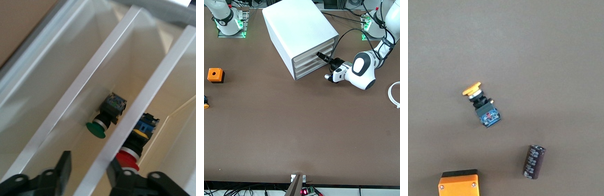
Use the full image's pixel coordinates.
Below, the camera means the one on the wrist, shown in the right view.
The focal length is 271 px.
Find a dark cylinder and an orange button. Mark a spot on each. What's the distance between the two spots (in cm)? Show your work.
Dark cylinder: at (535, 162), depth ≈ 51.1 cm
Orange button: at (481, 103), depth ≈ 48.7 cm
Gap in the image plane ≈ 14.9 cm
Depth gap = 51.1 - 48.7 = 2.4 cm
Straight-line distance = √(gap in the image plane² + depth gap²) = √(14.9² + 2.4²) = 15.1 cm
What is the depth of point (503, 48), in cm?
49.4
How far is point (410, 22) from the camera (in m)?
0.48
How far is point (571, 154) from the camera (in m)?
0.54
